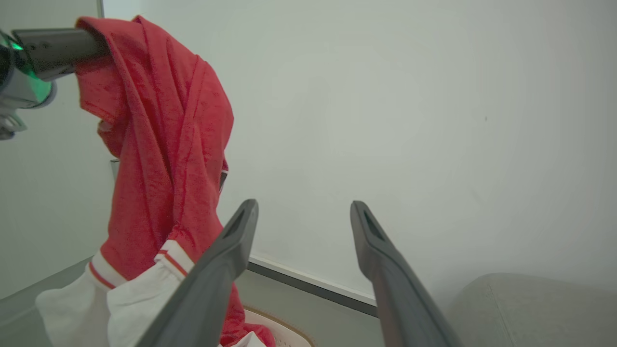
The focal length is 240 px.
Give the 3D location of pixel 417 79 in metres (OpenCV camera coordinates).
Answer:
(0.236, -0.242, 0.494)

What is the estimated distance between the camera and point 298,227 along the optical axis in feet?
2.406

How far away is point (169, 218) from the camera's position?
201mm

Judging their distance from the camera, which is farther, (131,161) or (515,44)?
(515,44)

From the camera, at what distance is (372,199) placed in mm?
610

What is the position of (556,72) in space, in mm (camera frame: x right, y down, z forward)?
(457, -220, 397)

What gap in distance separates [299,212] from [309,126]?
0.255 m

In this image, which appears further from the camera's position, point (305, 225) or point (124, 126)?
point (305, 225)

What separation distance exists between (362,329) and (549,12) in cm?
82.1

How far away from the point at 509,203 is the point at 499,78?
0.852ft

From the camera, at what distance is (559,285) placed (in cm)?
35.8

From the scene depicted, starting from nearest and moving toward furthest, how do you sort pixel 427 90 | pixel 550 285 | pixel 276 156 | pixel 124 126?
pixel 124 126
pixel 550 285
pixel 427 90
pixel 276 156

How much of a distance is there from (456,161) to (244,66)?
594mm

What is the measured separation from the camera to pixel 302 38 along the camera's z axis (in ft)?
1.846

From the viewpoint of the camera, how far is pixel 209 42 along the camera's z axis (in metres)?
0.665

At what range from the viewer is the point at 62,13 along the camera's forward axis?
486 mm

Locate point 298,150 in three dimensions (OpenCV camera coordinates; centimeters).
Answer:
(-2.4, -11.7, 65.5)

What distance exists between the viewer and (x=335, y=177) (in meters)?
0.635

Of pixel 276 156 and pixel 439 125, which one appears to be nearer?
pixel 439 125

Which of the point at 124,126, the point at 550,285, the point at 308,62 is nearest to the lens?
the point at 124,126

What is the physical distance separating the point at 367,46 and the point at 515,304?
21.99 inches

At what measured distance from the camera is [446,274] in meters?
0.591

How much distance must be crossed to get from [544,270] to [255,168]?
0.775 meters
